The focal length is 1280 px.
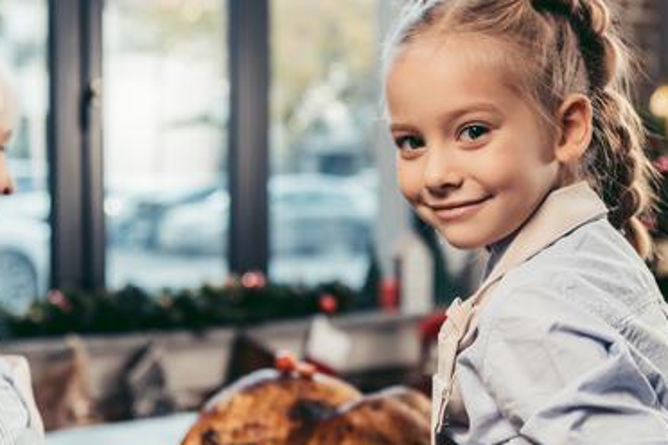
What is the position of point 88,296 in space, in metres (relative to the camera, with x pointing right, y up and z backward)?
(-0.86, -0.26, -4.52)

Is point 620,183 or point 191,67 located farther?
point 191,67

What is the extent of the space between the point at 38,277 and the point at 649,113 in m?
2.64

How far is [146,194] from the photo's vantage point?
490 centimetres

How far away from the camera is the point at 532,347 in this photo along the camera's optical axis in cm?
107

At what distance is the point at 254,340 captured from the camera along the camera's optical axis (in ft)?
14.9

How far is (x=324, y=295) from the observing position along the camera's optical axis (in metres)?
5.06

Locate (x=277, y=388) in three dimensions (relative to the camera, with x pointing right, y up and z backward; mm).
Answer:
(-88, -258, -1982)

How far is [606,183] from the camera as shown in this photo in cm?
135

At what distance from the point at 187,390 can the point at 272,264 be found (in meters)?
0.77

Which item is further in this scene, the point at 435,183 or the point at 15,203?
the point at 15,203

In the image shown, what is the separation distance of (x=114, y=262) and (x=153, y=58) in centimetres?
79

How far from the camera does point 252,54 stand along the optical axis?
510cm

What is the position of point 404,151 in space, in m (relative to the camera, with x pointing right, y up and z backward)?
(0.07, 0.07, -1.22)

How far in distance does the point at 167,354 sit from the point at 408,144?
347 centimetres

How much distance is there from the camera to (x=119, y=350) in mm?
4492

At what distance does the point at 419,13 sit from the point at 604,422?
433 mm

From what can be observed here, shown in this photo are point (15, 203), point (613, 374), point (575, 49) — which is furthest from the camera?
point (15, 203)

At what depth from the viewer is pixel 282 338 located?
16.0 ft

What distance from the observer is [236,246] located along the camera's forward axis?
202 inches

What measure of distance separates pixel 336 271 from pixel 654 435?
435cm

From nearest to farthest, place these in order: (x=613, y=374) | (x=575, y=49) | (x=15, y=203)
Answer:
(x=613, y=374) → (x=575, y=49) → (x=15, y=203)
